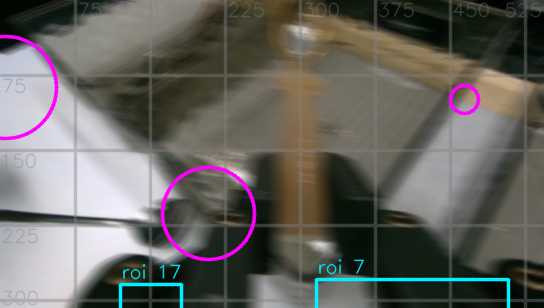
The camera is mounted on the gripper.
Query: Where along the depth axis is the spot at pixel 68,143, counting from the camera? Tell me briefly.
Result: It's 26.5 cm away.
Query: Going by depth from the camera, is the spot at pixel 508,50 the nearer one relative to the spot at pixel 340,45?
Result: No.
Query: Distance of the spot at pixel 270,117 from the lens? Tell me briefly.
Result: Approximately 26.5 cm.
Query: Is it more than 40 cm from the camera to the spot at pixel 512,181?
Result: No.
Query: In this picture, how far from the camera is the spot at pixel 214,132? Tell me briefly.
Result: Its depth is about 25.4 cm.
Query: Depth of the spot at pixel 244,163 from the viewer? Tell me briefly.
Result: About 23.5 cm from the camera.
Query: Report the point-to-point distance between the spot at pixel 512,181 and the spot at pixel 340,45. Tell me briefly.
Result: Around 21.6 cm.
